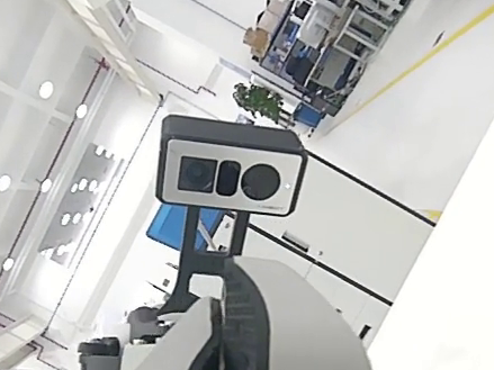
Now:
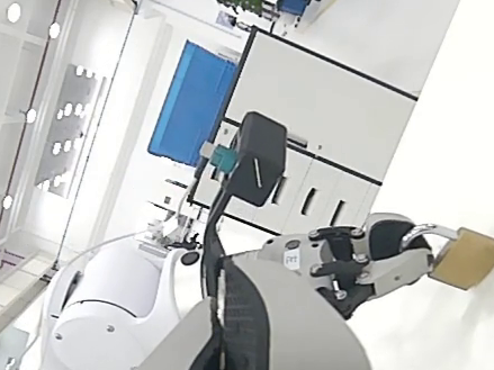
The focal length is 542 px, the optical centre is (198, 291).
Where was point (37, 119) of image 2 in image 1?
[51, 190]
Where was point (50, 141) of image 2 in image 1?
[60, 211]
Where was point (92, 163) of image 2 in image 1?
[98, 238]
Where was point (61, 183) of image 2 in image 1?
[64, 253]
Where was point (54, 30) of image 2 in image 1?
[81, 111]
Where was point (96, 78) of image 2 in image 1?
[114, 158]
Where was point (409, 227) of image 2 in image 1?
moved
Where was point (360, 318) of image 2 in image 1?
out of view
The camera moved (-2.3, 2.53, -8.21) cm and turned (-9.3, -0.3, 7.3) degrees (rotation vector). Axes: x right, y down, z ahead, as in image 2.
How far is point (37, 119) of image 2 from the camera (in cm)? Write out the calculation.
Same point in image 1: (51, 190)
Lens distortion: small
Without the rotation = (51, 190) rotated by (9.3, 0.3, -7.3) degrees = (30, 116)
Parallax in x = 30 - 37 = -7 px, too small to triangulate
Estimated depth ≈ 625.0 cm
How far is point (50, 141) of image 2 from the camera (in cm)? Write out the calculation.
Same point in image 1: (60, 211)
Lens distortion: small
Without the rotation = (60, 211) rotated by (9.3, 0.3, -7.3) degrees = (43, 138)
Parallax in x = 43 - 50 = -7 px, too small to triangulate
Estimated depth ≈ 630.7 cm
